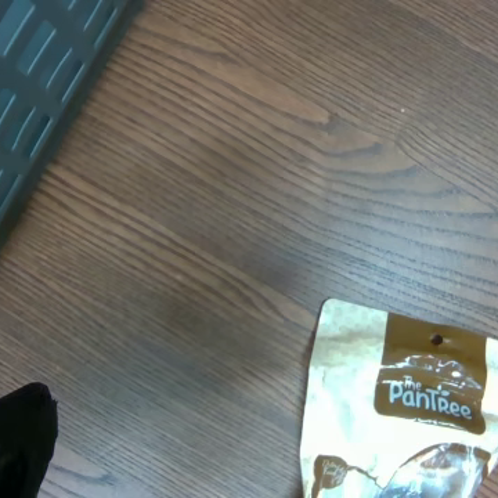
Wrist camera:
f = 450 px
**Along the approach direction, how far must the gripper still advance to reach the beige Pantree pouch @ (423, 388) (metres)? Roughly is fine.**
The beige Pantree pouch @ (423, 388): 0.14 metres.

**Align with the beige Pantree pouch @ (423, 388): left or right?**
The answer is right.

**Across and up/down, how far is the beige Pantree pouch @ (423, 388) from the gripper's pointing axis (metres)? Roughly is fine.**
It's 0.09 metres to the right and 0.13 metres down.

